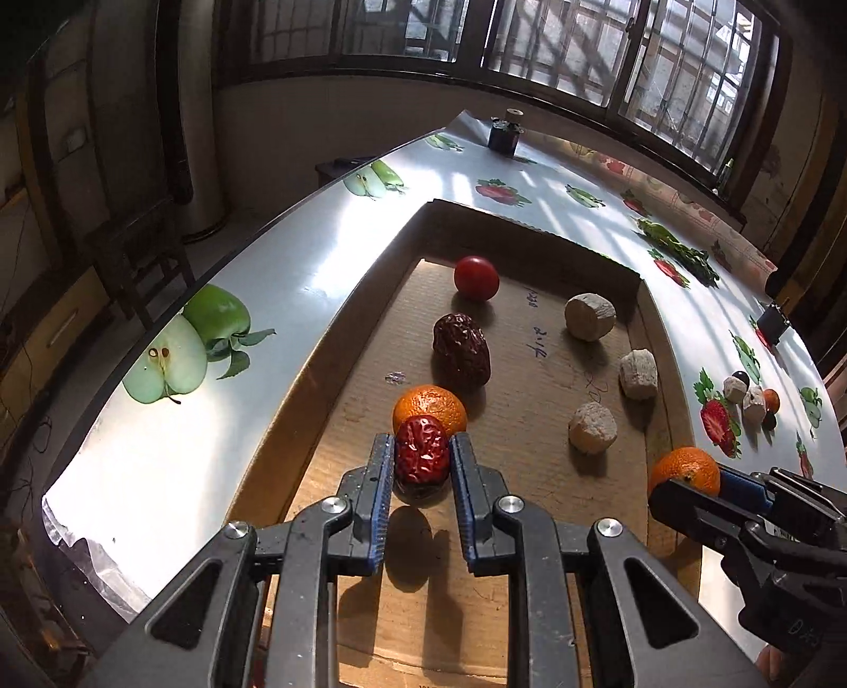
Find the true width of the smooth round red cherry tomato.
Just about 3.1 cm.
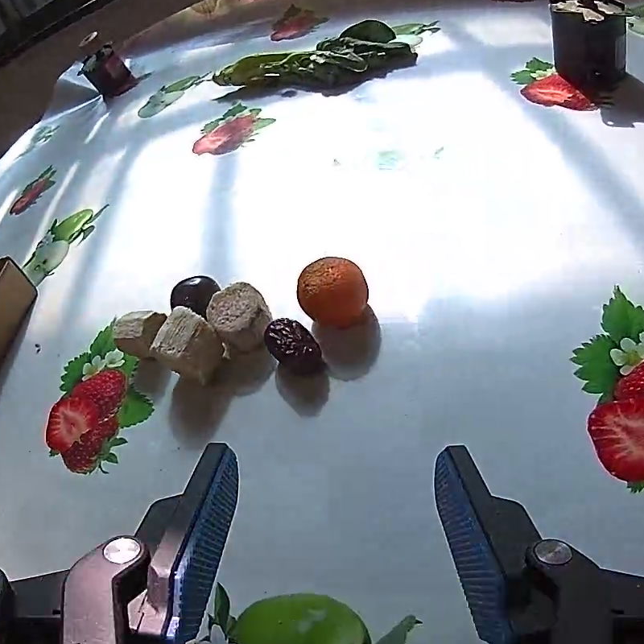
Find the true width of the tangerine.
Just about 3.1 cm.
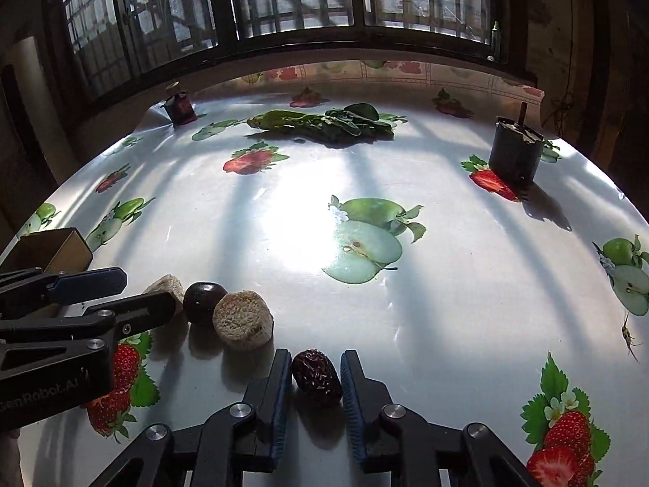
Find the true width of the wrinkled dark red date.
Just about 1.8 cm.
